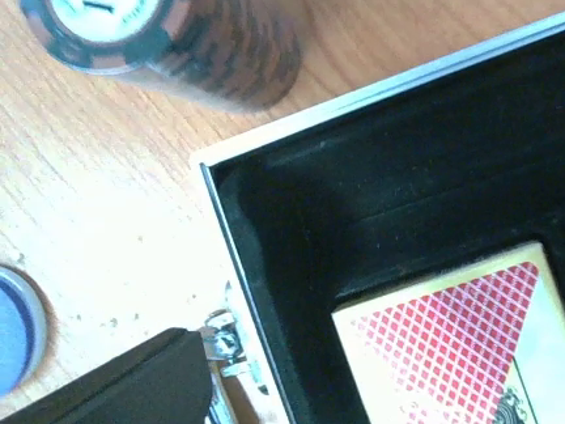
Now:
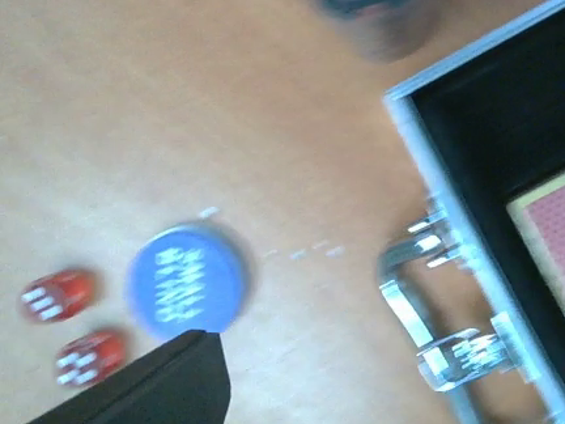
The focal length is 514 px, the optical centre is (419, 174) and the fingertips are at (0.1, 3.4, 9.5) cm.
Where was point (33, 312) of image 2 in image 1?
out of view
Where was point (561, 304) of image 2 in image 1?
out of view
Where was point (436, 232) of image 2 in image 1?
[231, 334]
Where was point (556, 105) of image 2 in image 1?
[409, 200]
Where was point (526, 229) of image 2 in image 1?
[352, 348]
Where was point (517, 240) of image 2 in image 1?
[337, 360]
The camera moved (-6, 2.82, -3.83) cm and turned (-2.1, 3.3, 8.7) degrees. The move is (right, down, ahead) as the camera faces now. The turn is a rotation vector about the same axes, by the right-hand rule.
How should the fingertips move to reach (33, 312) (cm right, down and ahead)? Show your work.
In image 1: out of view, so can't triangulate
Depth: about 20.3 cm
Right of the camera: about -15.5 cm
Down from the camera: about 5.5 cm
Offset = (right, down, depth) - fingertips = (-15.5, 5.5, 20.3) - (0.1, 3.4, 9.5) = (-15.6, 2.1, 10.8) cm
Between the fingers? no
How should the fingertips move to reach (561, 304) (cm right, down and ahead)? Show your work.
In image 1: out of view, so can't triangulate
Depth: about 18.9 cm
Right of the camera = (x - centre x) * depth / focal length = (561 - 419) * 18.9 / 514 = 5.2 cm
Down from the camera = (y - centre y) * depth / focal length = (304 - 174) * 18.9 / 514 = 4.8 cm
Offset = (right, down, depth) - fingertips = (5.2, 4.8, 18.9) - (0.1, 3.4, 9.5) = (5.1, 1.4, 9.4) cm
Between the fingers? no
